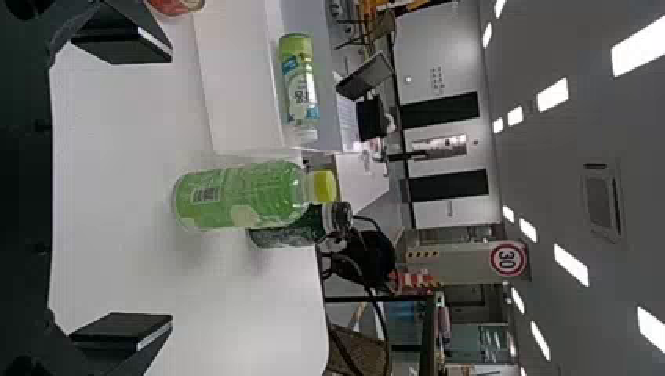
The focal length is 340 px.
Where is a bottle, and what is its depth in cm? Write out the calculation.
Location: (254, 196)
Edge pixels: (173, 204), (337, 187)
Span in pixels = √((337 - 173)² + (204 - 187)²) = 165 px
Real span ≈ 15.5 cm
Distance from the camera = focal length × real span / span in pixels = 340 × 15.5 / 165 = 31.9 cm
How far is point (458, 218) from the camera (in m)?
8.618
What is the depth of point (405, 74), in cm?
815.4
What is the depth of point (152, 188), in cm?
30.1
